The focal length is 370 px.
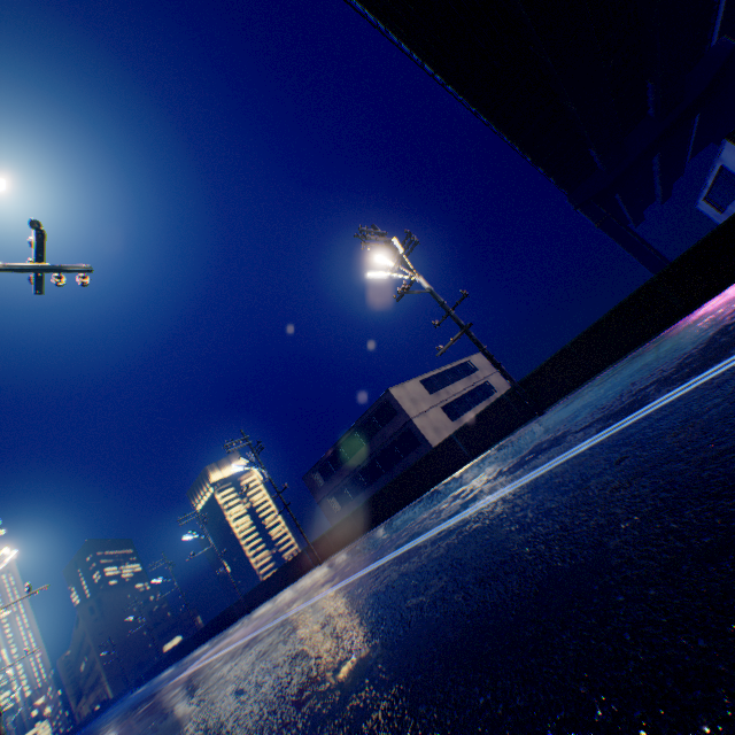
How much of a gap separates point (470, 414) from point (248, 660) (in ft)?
93.9

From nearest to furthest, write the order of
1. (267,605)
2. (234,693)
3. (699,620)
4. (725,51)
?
(699,620), (234,693), (267,605), (725,51)

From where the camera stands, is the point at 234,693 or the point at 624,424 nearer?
the point at 624,424

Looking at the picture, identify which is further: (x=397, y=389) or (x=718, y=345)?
(x=397, y=389)

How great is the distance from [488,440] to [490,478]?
6.46 meters

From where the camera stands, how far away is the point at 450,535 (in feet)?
19.1

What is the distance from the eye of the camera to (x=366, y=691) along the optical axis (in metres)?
2.97

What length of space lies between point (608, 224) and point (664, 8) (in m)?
21.6

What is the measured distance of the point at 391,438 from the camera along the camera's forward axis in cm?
3042

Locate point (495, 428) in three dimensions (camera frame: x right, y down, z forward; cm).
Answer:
(487, 234, 1397)

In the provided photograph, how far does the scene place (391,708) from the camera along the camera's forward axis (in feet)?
8.23

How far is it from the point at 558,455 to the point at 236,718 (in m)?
5.81

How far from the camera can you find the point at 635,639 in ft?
5.38

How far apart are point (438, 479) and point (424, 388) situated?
16945 mm

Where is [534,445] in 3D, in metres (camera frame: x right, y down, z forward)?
(3.68, 1.71, 8.09)

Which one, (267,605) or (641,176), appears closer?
(267,605)

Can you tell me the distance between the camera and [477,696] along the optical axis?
2.02 m

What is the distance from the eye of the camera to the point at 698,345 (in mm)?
5906

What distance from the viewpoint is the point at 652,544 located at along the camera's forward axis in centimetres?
215

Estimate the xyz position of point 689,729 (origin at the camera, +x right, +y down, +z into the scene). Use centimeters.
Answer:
(104, 117, 118)

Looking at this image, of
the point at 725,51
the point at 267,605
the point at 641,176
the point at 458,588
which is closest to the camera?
the point at 458,588

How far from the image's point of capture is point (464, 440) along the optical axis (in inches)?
585

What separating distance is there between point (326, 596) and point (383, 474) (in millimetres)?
23299
